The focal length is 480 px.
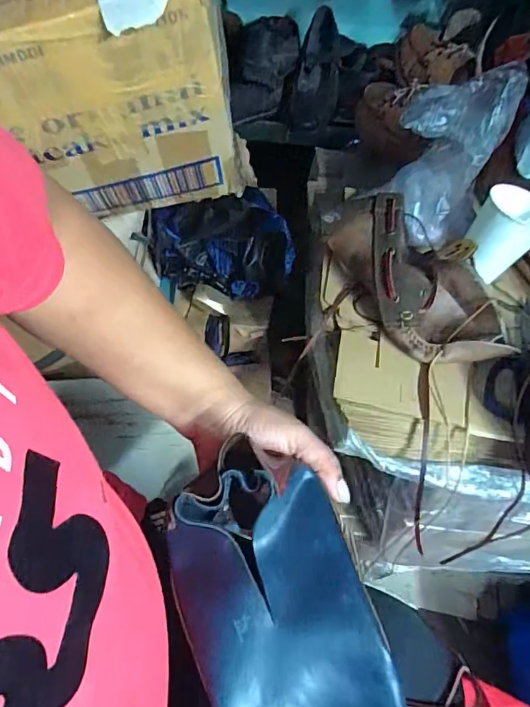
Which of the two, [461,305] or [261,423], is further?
[461,305]

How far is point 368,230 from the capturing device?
1.635ft

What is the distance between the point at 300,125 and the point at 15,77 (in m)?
0.543

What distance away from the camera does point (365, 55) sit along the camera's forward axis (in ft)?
2.949

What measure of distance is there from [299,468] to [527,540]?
0.356m

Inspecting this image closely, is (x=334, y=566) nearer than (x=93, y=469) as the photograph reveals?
No

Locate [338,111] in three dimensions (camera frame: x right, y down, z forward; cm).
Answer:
(11.9, -40.0, 82.9)

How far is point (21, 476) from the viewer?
0.161 m

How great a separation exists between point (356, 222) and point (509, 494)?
29.9 cm

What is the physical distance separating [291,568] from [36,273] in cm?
22.7

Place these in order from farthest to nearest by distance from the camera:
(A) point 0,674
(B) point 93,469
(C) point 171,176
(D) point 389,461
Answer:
1. (C) point 171,176
2. (D) point 389,461
3. (B) point 93,469
4. (A) point 0,674

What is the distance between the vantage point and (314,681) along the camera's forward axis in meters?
0.273

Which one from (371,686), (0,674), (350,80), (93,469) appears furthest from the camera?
(350,80)

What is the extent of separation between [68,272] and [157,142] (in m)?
0.213

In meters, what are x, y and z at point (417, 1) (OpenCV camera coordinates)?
(0.274, -0.641, 0.935)

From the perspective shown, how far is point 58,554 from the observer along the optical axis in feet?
0.541

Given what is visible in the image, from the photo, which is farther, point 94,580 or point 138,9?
point 138,9

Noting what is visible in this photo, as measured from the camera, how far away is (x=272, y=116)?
2.735 ft

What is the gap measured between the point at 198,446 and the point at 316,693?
0.171m

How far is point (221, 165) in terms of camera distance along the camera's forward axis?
492 millimetres

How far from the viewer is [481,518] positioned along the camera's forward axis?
50.4 centimetres

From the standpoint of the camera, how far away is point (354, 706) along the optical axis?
0.274 metres

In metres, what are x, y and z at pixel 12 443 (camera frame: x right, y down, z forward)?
(-0.091, 0.032, 0.164)
